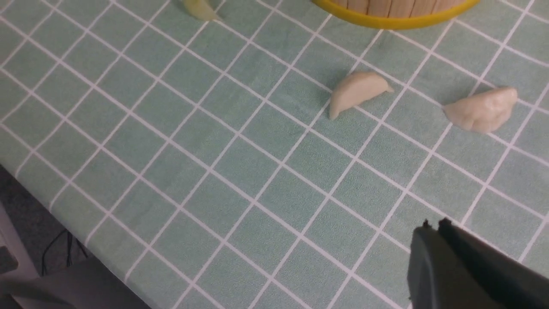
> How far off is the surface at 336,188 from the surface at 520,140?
15.6 cm.
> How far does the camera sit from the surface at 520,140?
32.2 cm.
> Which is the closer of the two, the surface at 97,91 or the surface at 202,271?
The surface at 202,271.
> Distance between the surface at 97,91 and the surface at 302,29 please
20.5 cm.
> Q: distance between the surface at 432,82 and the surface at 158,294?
29.3 cm.
